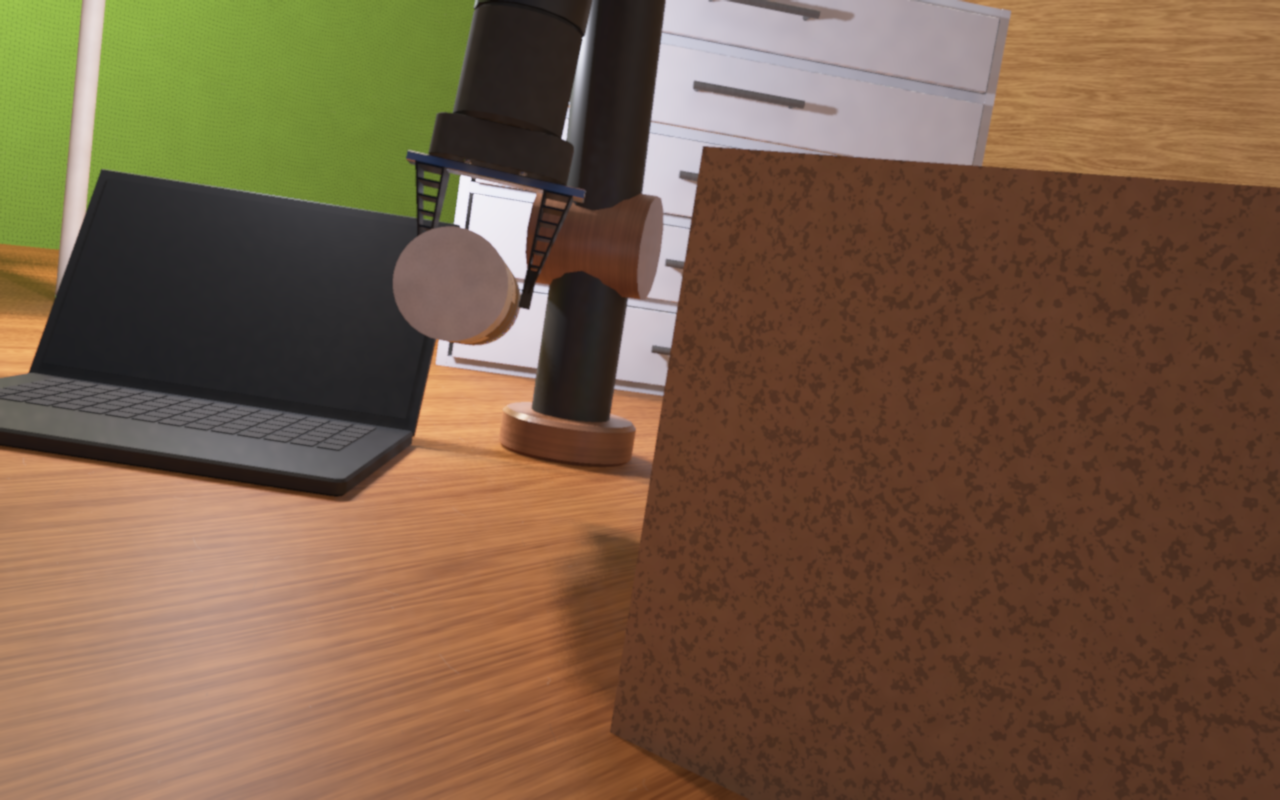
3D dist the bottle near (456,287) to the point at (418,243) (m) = 0.03
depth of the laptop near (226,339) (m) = 0.93
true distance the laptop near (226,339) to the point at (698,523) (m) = 0.66
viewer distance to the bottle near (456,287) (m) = 0.58
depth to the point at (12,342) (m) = 1.13
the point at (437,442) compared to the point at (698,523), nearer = point at (698,523)
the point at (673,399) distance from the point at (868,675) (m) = 0.12
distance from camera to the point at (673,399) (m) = 0.40
